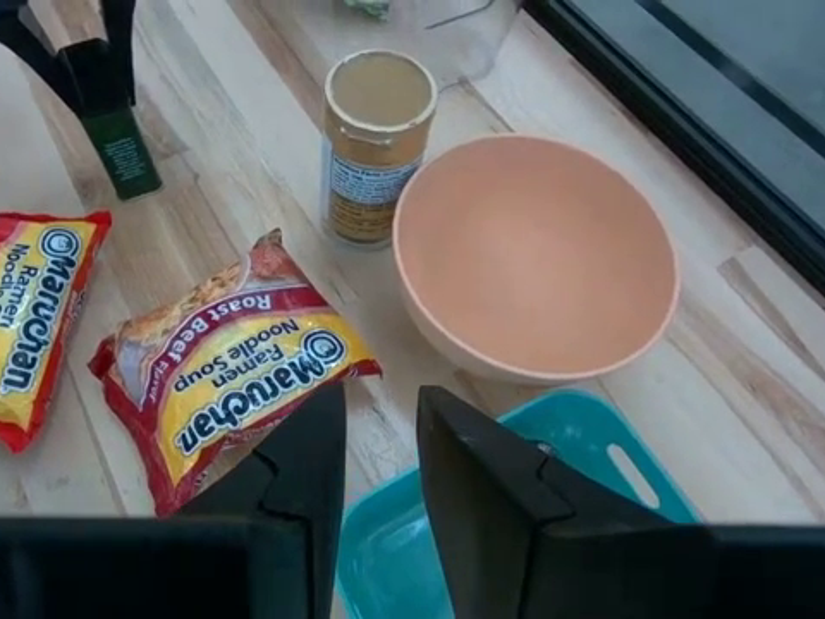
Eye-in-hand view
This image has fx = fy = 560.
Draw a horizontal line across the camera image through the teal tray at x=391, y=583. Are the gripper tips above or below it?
Above
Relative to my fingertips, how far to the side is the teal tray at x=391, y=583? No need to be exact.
Right: 2 cm
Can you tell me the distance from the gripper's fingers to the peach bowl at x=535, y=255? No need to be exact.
27 cm
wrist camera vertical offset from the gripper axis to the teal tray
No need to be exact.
Down: 17 cm
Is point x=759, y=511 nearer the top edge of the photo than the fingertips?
No
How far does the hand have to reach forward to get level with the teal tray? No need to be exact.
11 cm
